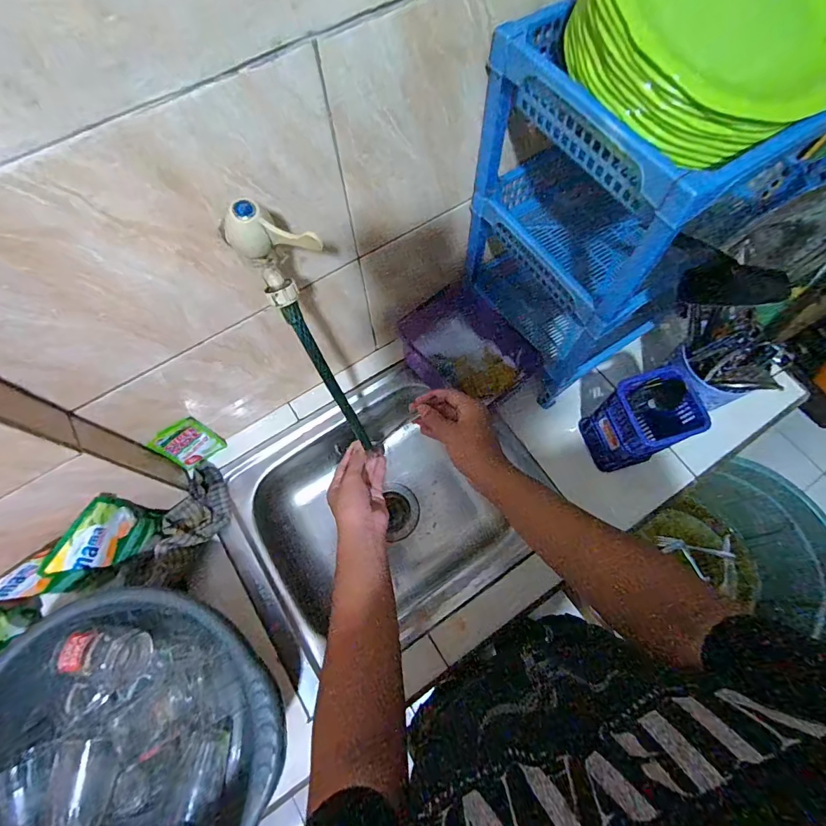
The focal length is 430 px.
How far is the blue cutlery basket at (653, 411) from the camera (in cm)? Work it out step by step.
Edges: (584, 444), (694, 389)
Actual size ≈ 19.0 cm
Size in pixels = √((694 - 584)² + (444 - 389)²) = 123 px
Depth = focal length × actual size / size in pixels = 430 × 19.0 / 123 = 66.4 cm
